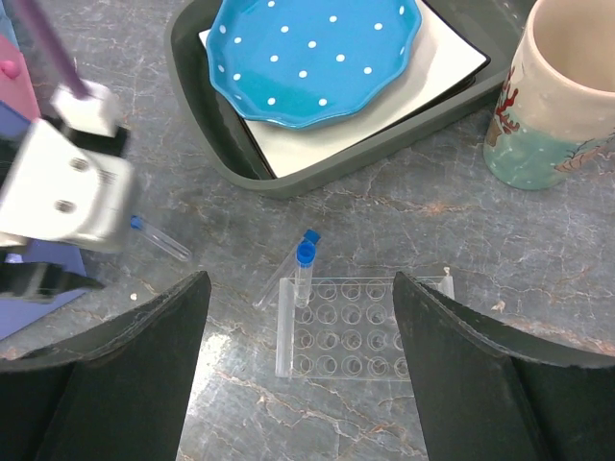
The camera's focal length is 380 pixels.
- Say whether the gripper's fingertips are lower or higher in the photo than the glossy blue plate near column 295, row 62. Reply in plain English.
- In the photo, the gripper's fingertips appear lower than the glossy blue plate near column 295, row 62.
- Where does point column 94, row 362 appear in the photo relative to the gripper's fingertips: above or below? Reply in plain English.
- Point column 94, row 362 appears below the gripper's fingertips in the photo.
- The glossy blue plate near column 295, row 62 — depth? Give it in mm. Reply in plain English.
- Roughly 350 millimeters.
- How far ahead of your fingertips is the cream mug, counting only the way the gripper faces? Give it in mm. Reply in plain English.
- It's 119 millimeters.
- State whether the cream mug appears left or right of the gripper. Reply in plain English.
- That's right.
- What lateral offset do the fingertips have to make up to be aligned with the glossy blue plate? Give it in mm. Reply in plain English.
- Roughly 6 millimeters left.
